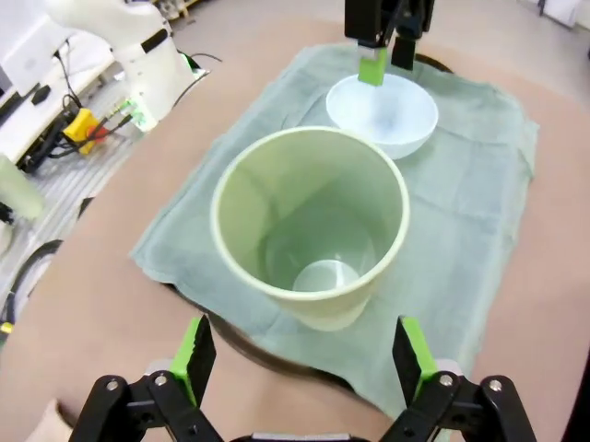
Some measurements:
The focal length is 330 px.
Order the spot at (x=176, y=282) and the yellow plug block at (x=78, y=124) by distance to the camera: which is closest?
Looks like the spot at (x=176, y=282).

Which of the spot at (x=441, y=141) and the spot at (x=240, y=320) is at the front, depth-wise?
The spot at (x=240, y=320) is nearer the lens.

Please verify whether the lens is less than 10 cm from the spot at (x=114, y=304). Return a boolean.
false

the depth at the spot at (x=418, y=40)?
Close to 29.0 cm.

